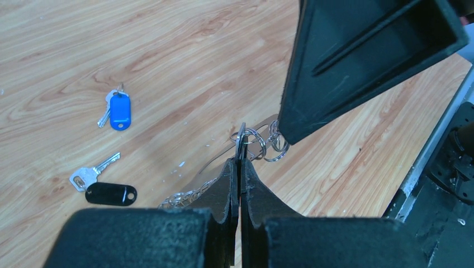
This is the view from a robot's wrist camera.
Question: To pick up the blue-tagged key at [121, 107], how wide is it across? (Unit: cm) Round it.
Answer: 2 cm

Question: Find the distance between the black-tagged key at [104, 194] and the camera. (Unit: cm) Round it.
Answer: 24 cm

Question: Measure the black-tagged key at [104, 194] to the blue-tagged key at [121, 107], straight line. (Unit: cm) Round it.
Answer: 10 cm

